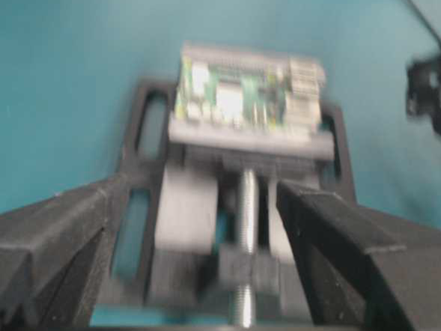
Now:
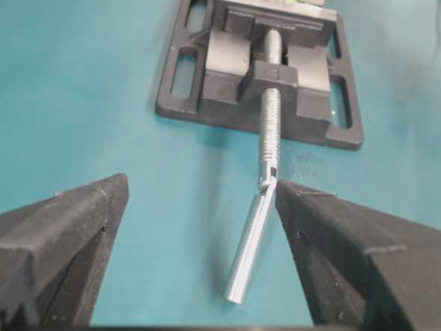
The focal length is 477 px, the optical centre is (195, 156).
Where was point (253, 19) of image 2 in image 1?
[220, 158]
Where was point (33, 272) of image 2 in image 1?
on the gripper
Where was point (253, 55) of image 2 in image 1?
[222, 198]
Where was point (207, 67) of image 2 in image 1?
[157, 241]
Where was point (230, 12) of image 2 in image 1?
[189, 150]
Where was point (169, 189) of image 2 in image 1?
out of view
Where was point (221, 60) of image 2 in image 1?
[177, 224]
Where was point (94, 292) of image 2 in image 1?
on the gripper
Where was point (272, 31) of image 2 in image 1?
[245, 175]
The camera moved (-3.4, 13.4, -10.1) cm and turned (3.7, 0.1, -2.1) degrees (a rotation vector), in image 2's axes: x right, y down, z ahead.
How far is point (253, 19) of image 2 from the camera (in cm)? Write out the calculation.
Same point in image 1: (220, 158)
Lens distortion: small
Without the rotation = (220, 158) rotated by (-3.7, -0.1, 2.1) degrees = (219, 190)
Disparity in y = 190 - 19 = 171 px
Pixels from centre = 190 - 156 = 34 px
Depth = (focal length * move down - pixels from centre * move ahead) / disparity = (477 * 13.4 - 34 * (-10.1)) / 171 = (6391.8 - (-343.4)) / 171 = 6735.2 / 171 = 39.4 cm
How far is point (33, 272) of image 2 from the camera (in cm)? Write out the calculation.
Same point in image 1: it moves with the camera, so can't triangulate
Estimated depth: about 9.0 cm
